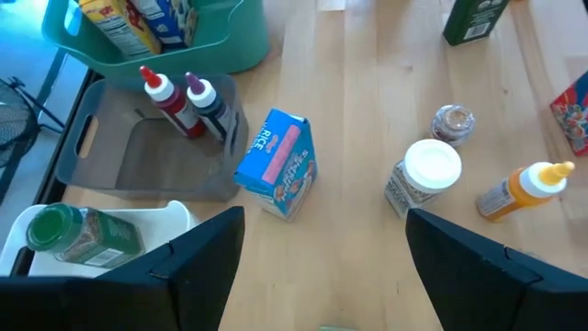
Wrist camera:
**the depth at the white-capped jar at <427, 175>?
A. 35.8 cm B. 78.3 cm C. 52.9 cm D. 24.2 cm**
D.

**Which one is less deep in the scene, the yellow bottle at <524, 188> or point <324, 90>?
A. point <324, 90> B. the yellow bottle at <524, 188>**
B.

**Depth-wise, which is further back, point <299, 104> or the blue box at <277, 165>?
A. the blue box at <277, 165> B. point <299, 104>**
B.

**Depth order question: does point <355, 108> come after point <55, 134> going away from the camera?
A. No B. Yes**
A.

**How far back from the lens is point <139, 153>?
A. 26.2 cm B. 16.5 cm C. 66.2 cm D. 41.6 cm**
D.

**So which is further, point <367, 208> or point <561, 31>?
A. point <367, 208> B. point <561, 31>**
B.

